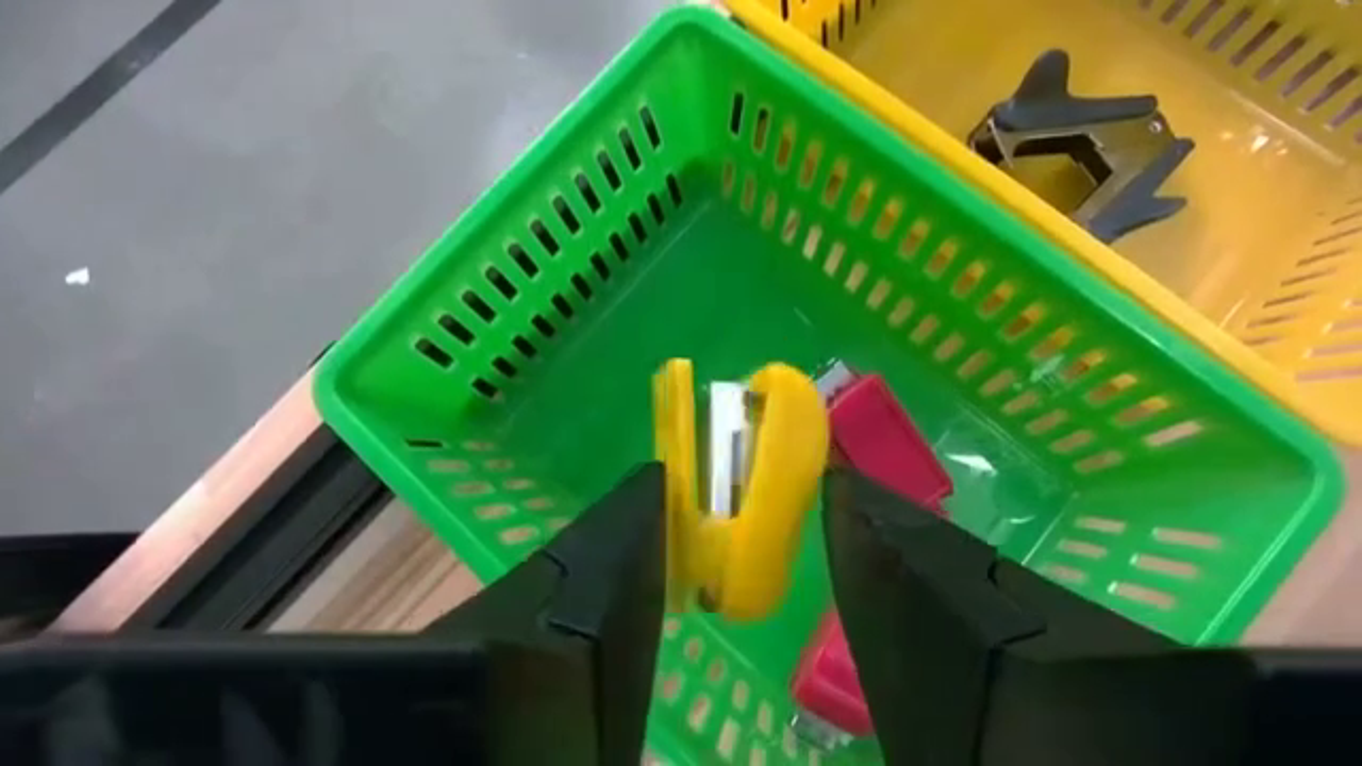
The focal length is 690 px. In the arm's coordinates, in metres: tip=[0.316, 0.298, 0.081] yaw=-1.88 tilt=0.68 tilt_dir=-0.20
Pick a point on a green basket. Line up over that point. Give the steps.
Green basket: at (716, 226)
Spot straight below the gripper: (749, 508)
Error right in the picture ≈ -0.007 m
Error up in the picture ≈ 0.085 m
Picture right, in the arm's axes = (cos(yaw), sin(yaw)) = (cos(-1.88), sin(-1.88)) = (-0.304, -0.953)
Picture up, in the arm's axes = (-sin(yaw), cos(yaw)) = (0.953, -0.304)
Move = error right · picture right + error up · picture up = -0.007 · (-0.304, -0.953) + 0.085 · (0.953, -0.304) = (0.083, -0.019) m
Goal = tip + move = (0.316, 0.298) + (0.083, -0.019) = (0.399, 0.279) m
Length of the move = √(0.083² + (-0.019)²) = 0.085 m
Lined up already (within 0.02 m)? 0.085 ≥ 0.02, so no
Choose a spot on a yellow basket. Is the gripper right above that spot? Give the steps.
Yellow basket: at (1246, 267)
Spot straight below the gripper: (749, 508)
Error right in the picture ≈ 0.130 m
Error up in the picture ≈ 0.069 m
Picture right, in the arm's axes = (cos(yaw), sin(yaw)) = (cos(-1.88), sin(-1.88)) = (-0.304, -0.953)
Picture up, in the arm's axes = (-sin(yaw), cos(yaw)) = (0.953, -0.304)
Move = error right · picture right + error up · picture up = 0.130 · (-0.304, -0.953) + 0.069 · (0.953, -0.304) = (0.026, -0.145) m
Goal = tip + move = (0.316, 0.298) + (0.026, -0.145) = (0.342, 0.153) m
Length of the move = √(0.026² + (-0.145)²) = 0.147 m
Lined up (within 0.02 m)? 0.147 ≥ 0.02, so no
